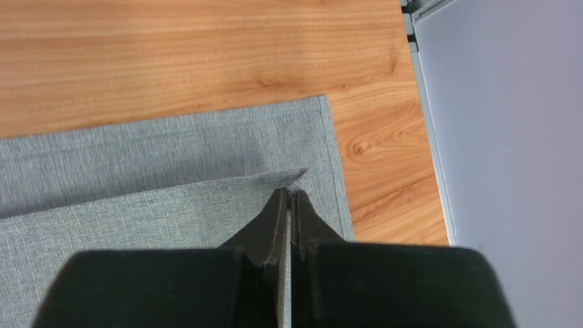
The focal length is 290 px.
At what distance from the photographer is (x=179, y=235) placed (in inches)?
7.07

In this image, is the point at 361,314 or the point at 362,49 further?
the point at 362,49

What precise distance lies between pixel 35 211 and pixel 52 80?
0.232 feet

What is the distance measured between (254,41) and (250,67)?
0.019m

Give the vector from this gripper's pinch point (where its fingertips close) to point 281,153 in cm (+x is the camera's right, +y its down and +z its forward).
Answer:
(-0.4, -2.4, 6.4)

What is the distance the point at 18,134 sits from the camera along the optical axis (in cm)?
15.2

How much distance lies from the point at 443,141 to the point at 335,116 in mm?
153

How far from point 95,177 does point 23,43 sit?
79 mm

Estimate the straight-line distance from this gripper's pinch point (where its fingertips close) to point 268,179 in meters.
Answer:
0.049

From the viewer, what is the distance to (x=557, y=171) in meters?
0.243

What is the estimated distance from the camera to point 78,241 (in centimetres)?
16.1

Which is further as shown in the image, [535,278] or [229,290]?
[535,278]

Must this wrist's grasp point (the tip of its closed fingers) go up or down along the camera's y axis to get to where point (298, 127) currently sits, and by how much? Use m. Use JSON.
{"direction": "up", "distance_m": 0.044}

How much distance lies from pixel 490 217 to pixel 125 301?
34.6 cm

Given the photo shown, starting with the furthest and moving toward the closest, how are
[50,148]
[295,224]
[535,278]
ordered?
[535,278], [50,148], [295,224]

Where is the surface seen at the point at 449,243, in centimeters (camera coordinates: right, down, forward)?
(16.0, 8.0, 28.8)

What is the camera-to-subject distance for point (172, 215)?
0.583 ft

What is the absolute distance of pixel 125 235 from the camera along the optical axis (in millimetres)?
169

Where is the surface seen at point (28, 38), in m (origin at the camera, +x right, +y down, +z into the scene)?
(-0.138, -0.066, 0.155)

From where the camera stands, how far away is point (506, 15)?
0.249m

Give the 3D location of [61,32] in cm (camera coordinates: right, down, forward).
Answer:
(-12.6, -7.2, 16.2)

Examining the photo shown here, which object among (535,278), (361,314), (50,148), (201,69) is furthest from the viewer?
(535,278)

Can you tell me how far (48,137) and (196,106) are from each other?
0.265ft

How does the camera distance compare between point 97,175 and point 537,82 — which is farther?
point 537,82

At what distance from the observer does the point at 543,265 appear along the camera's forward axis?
0.266 m

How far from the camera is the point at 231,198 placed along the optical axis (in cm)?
18.9

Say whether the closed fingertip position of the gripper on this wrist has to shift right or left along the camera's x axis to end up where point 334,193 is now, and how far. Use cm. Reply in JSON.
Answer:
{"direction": "right", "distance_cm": 3.7}
